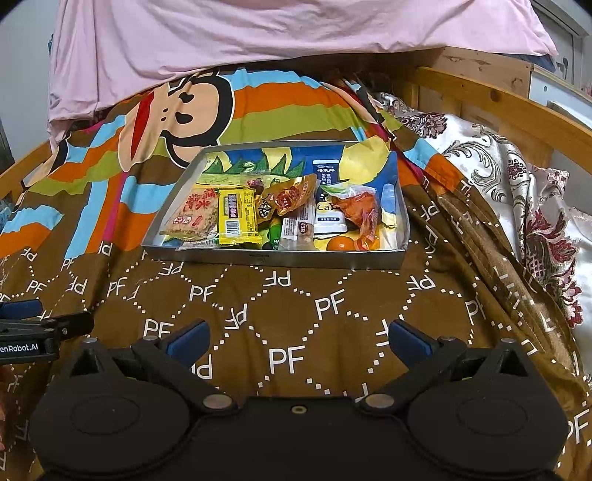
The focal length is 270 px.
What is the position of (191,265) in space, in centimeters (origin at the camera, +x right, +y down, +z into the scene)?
(-14.4, 1.3, 35.4)

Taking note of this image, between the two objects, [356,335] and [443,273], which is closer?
[356,335]

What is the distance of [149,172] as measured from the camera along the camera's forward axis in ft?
1.438

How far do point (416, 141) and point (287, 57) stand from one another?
0.393 metres

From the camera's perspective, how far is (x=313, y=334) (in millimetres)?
250

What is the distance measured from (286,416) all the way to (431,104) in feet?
2.441

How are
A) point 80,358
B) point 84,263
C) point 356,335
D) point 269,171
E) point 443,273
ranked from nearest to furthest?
point 80,358 < point 356,335 < point 443,273 < point 84,263 < point 269,171

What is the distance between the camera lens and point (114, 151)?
47.7 centimetres

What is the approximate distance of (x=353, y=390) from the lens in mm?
200

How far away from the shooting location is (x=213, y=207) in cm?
37.8

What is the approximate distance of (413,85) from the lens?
599 millimetres

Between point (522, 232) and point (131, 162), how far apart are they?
2.016 feet

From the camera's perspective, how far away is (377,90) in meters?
0.716

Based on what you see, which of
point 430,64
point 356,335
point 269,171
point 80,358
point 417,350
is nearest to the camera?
point 80,358

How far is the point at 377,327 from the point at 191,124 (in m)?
0.537

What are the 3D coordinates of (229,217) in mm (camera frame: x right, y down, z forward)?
(-88, -49, 343)

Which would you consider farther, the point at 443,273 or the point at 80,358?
the point at 443,273

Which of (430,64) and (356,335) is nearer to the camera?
(356,335)

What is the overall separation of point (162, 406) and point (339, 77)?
80.3 centimetres

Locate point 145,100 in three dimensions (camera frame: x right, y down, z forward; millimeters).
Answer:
(-379, -384, 530)

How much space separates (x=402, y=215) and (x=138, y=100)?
2.269 feet

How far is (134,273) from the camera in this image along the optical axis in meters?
0.343

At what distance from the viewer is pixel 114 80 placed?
1.908 feet
